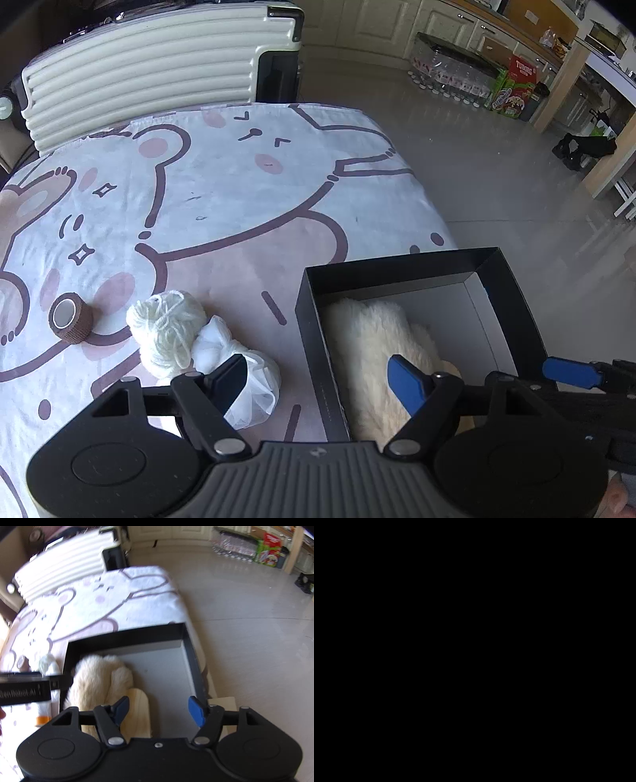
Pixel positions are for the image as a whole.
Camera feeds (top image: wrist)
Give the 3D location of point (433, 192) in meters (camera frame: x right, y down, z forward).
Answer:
(0.287, -0.239, 0.666)

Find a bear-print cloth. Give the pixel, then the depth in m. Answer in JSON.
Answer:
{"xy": [223, 191], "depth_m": 0.318}

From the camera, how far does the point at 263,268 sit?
277mm

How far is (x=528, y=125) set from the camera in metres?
1.233

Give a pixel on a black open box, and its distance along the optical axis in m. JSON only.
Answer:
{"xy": [314, 331], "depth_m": 0.199}

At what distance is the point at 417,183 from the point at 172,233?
1.083 feet

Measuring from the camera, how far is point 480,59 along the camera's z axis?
912mm

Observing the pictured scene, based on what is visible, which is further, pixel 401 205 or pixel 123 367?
pixel 401 205

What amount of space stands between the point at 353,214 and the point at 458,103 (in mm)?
1251

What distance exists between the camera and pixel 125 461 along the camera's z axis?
0.047 meters

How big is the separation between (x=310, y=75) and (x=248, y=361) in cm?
114.0

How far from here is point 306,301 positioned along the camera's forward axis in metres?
0.207

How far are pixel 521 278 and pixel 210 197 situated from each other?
0.676 metres

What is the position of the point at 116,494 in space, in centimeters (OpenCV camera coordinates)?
(-4.0, 4.0, 3.7)

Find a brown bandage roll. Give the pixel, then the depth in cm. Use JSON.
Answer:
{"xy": [72, 317], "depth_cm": 19.7}

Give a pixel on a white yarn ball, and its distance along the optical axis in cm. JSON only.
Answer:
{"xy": [167, 327], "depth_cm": 19.5}

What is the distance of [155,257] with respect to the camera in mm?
265

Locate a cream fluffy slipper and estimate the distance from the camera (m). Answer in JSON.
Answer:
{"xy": [374, 343], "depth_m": 0.188}

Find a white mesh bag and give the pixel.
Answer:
(261, 392)

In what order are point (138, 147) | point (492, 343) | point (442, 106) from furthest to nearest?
point (442, 106) > point (138, 147) > point (492, 343)

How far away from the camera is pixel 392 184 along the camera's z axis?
369 millimetres

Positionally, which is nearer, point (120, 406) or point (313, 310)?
point (120, 406)

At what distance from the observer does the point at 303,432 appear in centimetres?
21.4
